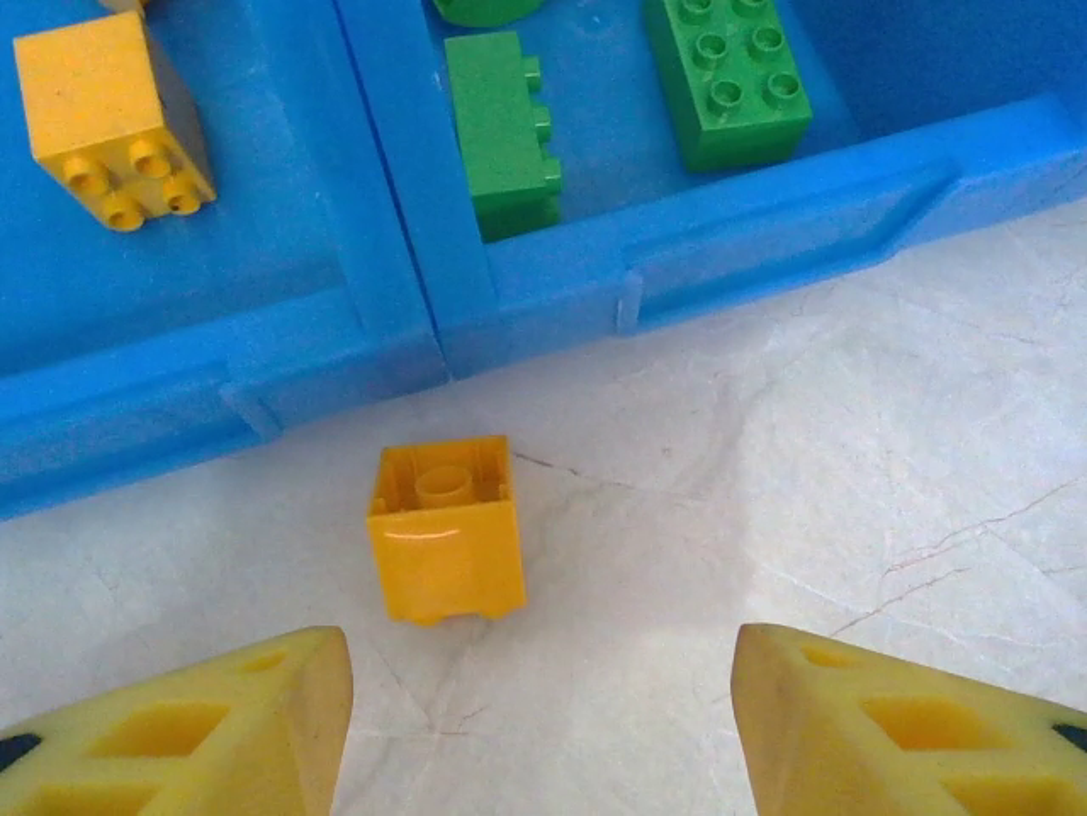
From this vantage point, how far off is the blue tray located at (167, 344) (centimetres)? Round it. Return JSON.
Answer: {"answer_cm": 12}
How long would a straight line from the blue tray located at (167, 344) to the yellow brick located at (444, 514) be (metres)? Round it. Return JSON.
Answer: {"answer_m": 0.06}
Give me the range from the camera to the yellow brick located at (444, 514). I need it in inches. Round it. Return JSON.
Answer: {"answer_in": 6}
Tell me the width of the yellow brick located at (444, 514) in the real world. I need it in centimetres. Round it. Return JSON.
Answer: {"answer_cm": 3}
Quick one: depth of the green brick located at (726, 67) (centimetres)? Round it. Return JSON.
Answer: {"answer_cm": 19}
